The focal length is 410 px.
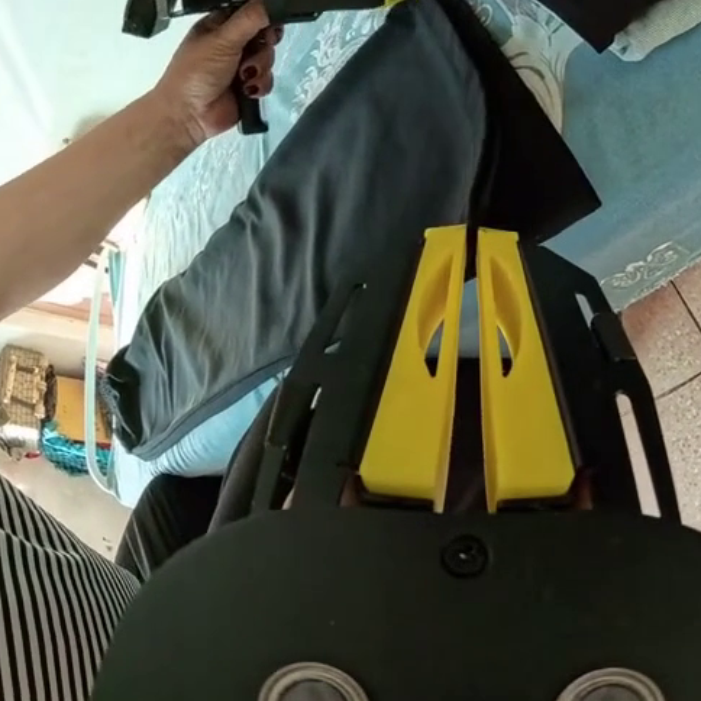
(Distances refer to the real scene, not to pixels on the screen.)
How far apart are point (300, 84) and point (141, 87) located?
104.6 cm

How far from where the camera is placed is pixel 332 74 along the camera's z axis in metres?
0.50

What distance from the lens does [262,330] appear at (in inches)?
20.75

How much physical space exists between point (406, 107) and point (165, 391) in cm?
78.0

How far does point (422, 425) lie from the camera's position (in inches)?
2.87

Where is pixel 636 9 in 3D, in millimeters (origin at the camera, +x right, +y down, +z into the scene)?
(152, -185, 131)

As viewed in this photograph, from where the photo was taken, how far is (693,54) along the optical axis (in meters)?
0.15

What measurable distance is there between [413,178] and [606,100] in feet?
0.59

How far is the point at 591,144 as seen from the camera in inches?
9.06

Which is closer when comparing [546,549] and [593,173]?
[546,549]

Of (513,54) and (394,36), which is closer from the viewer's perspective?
(513,54)

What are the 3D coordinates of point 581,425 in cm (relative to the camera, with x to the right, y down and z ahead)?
(4.0, 1.5, 6.5)

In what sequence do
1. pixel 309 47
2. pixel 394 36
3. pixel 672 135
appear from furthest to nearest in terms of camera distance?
pixel 309 47 > pixel 394 36 > pixel 672 135

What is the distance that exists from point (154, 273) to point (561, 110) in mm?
1154

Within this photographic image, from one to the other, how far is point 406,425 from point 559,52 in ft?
1.03

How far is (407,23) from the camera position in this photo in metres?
0.35

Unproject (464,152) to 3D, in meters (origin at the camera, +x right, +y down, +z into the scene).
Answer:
(0.090, -0.161, 0.297)

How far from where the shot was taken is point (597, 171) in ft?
0.79

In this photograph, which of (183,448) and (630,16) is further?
(183,448)

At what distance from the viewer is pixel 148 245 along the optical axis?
127.8 centimetres

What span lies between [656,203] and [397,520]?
13.36 inches

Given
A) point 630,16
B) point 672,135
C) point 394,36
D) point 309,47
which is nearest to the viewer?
point 630,16

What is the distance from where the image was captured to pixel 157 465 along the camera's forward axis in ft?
3.16
